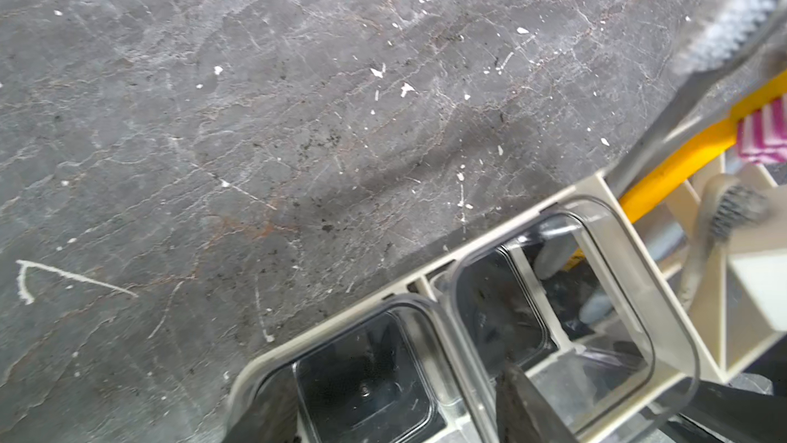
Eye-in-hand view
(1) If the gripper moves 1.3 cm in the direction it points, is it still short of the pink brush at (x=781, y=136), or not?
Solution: yes
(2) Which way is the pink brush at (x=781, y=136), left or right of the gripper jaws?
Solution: Right!
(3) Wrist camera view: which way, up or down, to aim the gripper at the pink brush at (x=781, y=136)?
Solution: It's up.
